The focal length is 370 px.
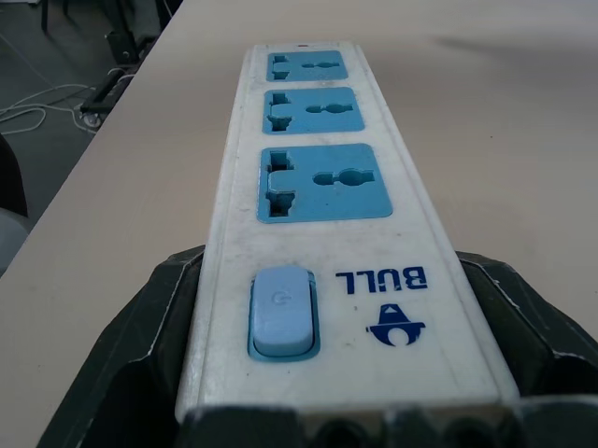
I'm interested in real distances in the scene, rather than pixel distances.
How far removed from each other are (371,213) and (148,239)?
0.279 ft

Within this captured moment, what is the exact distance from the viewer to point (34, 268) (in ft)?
0.399

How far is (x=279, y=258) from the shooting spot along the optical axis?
2.93 inches

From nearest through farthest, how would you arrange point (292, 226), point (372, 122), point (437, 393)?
point (437, 393)
point (292, 226)
point (372, 122)

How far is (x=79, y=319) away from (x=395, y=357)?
0.094m

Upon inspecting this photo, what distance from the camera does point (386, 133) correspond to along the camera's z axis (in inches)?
4.30

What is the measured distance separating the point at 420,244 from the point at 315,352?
3.2 centimetres

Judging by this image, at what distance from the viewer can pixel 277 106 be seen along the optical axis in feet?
0.401

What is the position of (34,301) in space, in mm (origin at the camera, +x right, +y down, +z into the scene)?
(-80, 24, 112)

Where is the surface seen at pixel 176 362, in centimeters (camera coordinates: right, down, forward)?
(-2.0, 2.4, 6.4)

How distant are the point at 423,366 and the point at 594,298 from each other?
0.315 ft

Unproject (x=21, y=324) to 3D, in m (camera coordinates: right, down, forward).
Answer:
(-0.079, 0.029, 0.106)

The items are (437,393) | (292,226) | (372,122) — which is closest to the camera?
(437,393)

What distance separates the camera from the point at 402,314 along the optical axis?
0.065m

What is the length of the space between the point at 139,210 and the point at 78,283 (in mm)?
36

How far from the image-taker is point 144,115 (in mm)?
195

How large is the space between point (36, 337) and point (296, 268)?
8.5 cm

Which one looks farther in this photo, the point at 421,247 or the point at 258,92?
the point at 258,92

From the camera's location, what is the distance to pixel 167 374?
61mm

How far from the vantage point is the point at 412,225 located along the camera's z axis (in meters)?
0.080

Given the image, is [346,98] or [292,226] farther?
[346,98]

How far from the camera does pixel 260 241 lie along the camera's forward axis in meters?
0.078

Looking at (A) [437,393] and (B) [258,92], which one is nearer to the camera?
(A) [437,393]
